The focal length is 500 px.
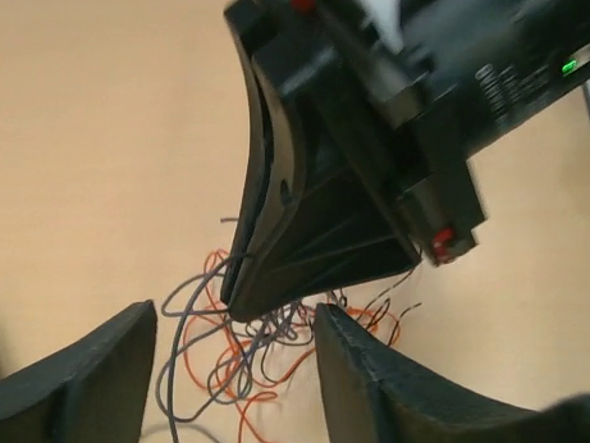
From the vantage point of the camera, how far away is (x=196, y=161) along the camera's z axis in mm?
452

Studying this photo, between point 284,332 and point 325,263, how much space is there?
187 mm

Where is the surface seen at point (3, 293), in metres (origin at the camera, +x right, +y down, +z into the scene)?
(-0.247, 0.061, 0.401)

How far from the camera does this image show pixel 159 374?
35.9cm

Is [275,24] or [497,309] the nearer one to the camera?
[275,24]

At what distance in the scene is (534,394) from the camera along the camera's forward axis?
0.337m

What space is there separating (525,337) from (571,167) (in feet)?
0.500

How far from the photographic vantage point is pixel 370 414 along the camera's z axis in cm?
8.4

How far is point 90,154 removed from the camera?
46.7cm

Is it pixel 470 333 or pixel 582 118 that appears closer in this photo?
pixel 470 333

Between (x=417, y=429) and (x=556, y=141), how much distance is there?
43.4 centimetres

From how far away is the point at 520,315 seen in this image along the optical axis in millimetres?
365

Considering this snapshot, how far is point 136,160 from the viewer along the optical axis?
0.458m

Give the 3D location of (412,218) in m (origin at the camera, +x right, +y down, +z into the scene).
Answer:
(0.036, -0.001, 0.158)

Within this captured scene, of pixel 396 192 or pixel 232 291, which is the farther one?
pixel 232 291

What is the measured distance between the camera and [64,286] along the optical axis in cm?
40.0

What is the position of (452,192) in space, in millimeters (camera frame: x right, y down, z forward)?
(45, -8, 151)

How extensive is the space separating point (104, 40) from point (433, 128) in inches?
20.06

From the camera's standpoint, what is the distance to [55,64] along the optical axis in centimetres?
53.1

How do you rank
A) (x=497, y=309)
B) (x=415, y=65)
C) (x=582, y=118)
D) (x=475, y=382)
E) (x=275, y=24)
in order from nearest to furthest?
(x=415, y=65), (x=275, y=24), (x=475, y=382), (x=497, y=309), (x=582, y=118)

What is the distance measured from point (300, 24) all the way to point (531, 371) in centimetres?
30.8

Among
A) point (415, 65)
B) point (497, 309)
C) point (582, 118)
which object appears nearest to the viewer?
point (415, 65)

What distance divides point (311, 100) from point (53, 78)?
0.491 m
